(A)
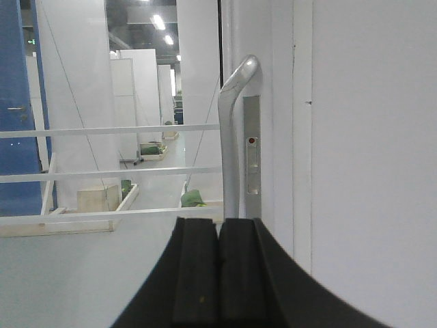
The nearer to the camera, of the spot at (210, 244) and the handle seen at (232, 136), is the spot at (210, 244).
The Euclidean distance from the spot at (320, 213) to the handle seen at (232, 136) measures 0.20 m.
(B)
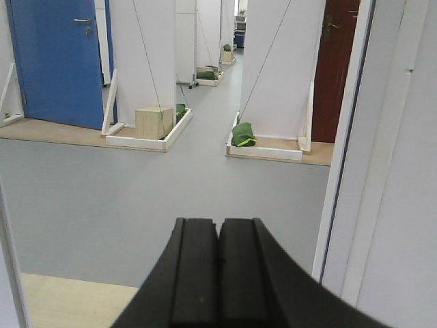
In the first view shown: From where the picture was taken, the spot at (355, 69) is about 0.51 m away.
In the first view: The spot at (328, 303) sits 0.07 m from the camera.
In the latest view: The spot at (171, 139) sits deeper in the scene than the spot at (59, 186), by 0.83 m.
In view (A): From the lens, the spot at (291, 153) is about 0.52 m away.
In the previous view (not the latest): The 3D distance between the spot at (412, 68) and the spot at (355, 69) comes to 0.09 m.
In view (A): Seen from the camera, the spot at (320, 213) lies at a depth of 0.54 m.
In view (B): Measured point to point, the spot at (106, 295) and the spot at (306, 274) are 1.47 m apart.
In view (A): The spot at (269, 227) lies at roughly 0.53 m from the camera.
